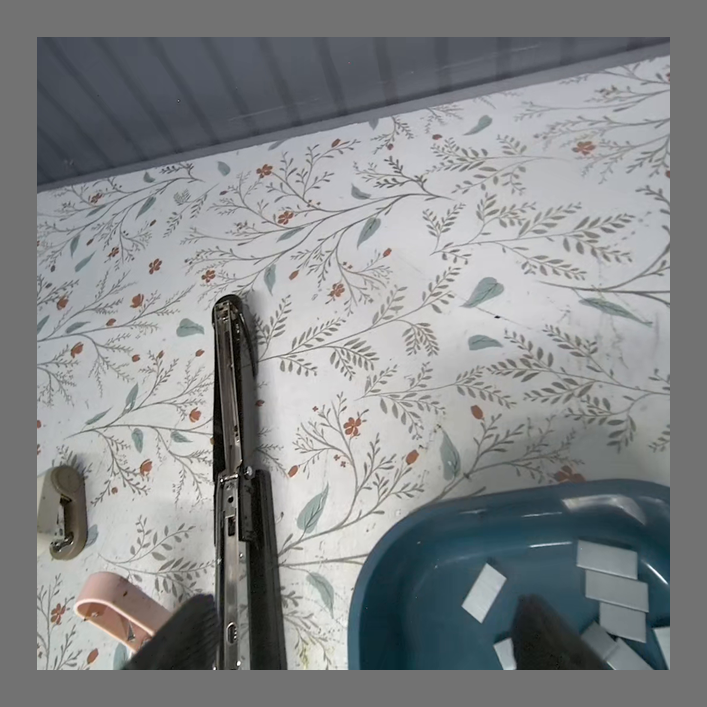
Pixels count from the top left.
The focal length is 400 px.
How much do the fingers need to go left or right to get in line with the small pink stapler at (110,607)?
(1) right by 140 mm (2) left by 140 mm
2
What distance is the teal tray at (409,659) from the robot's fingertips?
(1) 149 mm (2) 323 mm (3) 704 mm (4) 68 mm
1
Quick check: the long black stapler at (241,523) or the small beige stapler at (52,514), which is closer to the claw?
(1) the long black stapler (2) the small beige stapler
1
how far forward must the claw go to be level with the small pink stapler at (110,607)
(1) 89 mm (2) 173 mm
1
